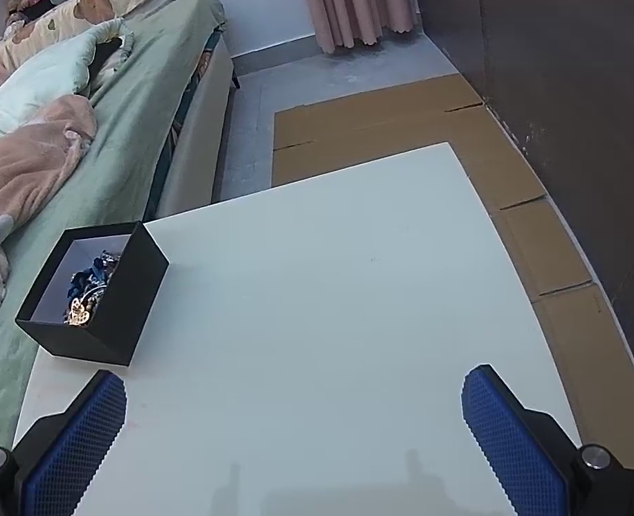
> How much further from the camera does pixel [43, 147] appear to be than pixel [192, 294], in inches? Leave out the unit.
10
> If I drew a straight line from pixel [92, 422] to pixel [261, 95], how long would it be, in inches? Leave out the unit.
66
> depth of pixel [307, 75]
Use inches. Leave out the unit.
64
